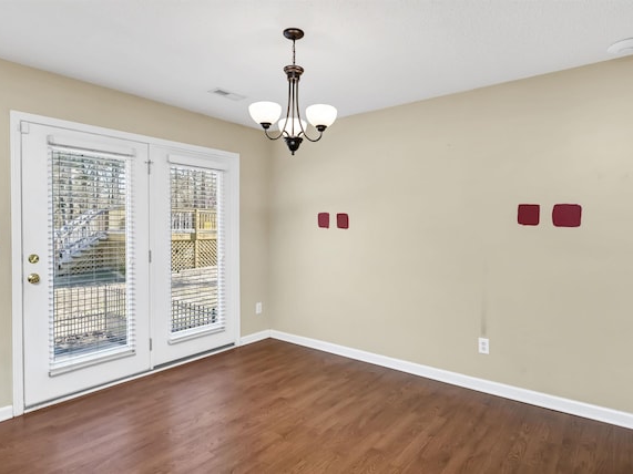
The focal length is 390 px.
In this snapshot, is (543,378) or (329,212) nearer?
(543,378)

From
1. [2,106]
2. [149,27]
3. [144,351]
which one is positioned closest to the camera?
[149,27]

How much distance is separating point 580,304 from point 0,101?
14.3 ft

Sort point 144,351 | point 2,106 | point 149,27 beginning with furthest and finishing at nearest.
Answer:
point 144,351 > point 2,106 > point 149,27

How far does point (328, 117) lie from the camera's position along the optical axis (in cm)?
234

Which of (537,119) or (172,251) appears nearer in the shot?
(537,119)

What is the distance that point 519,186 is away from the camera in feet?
9.78

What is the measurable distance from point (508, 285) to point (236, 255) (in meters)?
2.79

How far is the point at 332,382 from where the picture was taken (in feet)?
11.2

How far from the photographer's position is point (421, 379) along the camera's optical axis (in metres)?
3.47

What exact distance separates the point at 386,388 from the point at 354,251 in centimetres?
137

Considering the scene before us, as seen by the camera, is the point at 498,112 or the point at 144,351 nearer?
the point at 498,112

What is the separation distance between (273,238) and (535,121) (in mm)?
3020

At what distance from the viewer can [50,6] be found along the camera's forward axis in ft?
6.95

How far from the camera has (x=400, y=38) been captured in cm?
237

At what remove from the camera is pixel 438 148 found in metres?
3.41

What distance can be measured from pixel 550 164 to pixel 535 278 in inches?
34.2

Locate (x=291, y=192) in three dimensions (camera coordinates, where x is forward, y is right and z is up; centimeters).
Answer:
(457, -29, 53)

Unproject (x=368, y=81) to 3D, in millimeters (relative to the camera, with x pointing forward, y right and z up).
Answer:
(3076, 418, 1241)

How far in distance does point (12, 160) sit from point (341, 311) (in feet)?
10.0

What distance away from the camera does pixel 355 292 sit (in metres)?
4.02

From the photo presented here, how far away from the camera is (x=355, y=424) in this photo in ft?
8.88

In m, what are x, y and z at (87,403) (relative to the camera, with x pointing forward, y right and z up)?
(3.07, -1.77, -1.29)
